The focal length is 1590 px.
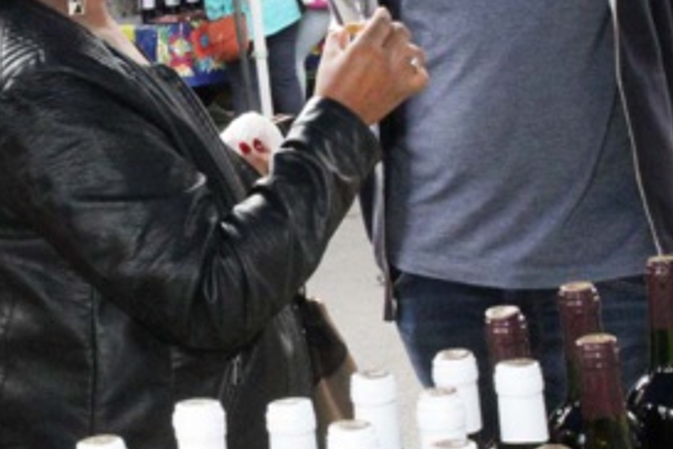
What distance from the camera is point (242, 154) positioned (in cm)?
223

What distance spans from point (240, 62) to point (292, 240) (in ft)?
23.8

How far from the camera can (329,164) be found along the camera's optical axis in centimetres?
182

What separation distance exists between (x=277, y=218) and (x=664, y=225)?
3.03 ft

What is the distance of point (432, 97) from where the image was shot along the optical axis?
101 inches

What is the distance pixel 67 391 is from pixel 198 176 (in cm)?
31

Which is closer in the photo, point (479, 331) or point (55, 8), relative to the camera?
point (55, 8)

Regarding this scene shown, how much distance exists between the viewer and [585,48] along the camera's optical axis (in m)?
2.49

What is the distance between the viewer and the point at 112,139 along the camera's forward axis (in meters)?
1.75

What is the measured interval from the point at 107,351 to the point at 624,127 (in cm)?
102

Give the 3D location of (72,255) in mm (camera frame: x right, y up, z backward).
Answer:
(-295, -35, -1774)

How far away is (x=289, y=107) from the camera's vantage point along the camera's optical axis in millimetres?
8994

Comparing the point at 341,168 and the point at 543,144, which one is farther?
the point at 543,144

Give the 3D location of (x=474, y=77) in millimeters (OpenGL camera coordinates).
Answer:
(214, 229, -2504)

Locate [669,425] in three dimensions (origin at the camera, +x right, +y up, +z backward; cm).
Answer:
(34, -20, -170)

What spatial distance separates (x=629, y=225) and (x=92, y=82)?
1065mm

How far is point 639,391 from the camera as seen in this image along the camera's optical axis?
172 cm

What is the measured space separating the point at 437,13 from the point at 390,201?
0.33 meters

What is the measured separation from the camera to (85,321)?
6.09 feet

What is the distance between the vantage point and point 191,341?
179cm
